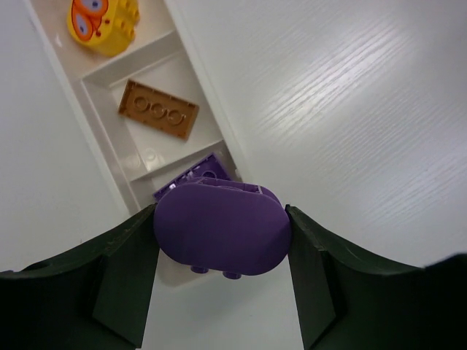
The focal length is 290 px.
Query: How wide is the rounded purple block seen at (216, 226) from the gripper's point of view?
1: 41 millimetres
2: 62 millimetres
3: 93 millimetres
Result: 1
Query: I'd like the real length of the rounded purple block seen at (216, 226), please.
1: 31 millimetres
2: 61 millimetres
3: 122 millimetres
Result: 2
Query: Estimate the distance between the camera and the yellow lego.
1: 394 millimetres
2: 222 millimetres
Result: 2
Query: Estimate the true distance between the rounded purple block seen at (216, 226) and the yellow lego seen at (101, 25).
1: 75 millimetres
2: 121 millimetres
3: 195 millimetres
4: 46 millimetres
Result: 3
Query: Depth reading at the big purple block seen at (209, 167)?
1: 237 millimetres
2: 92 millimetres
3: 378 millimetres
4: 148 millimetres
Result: 1
